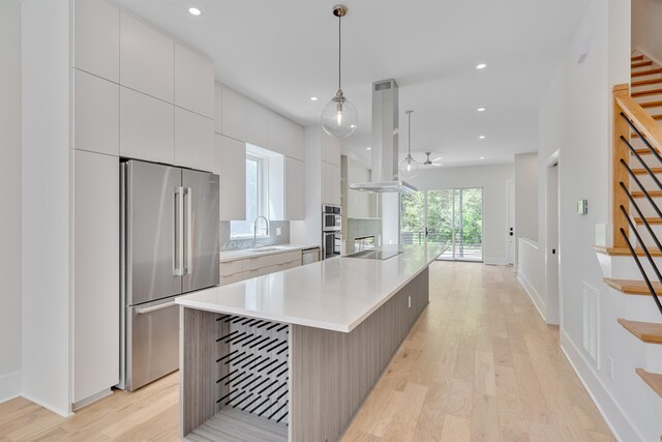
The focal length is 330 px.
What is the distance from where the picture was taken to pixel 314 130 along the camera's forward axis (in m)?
5.36

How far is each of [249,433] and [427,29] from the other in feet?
10.1

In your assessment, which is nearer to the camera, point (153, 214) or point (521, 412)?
point (521, 412)

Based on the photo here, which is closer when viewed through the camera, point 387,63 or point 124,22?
point 124,22

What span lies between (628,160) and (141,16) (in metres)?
3.42

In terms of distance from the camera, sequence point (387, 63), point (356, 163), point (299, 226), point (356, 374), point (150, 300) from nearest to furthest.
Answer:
1. point (356, 374)
2. point (150, 300)
3. point (387, 63)
4. point (299, 226)
5. point (356, 163)

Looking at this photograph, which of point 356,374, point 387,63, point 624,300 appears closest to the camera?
point 624,300

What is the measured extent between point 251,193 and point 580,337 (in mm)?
4079

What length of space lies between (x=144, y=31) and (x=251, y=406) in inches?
110

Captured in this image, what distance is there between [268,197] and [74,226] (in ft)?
9.75

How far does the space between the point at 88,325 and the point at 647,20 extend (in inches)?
200

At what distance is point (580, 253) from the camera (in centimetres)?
259

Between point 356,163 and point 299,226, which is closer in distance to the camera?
point 299,226

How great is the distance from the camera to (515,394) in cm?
231

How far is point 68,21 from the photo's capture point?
208 cm

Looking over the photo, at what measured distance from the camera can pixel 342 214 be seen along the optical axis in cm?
648

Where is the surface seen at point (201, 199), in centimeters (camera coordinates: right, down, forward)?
(-113, -19, 288)

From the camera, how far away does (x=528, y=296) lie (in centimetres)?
525

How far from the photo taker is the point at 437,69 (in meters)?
3.38

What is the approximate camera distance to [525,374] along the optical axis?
263cm

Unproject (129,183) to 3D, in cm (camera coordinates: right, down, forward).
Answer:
(-143, -27, 235)

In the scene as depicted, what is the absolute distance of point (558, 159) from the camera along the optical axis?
334 cm

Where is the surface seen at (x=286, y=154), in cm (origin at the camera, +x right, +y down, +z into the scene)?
(-67, -98, 488)
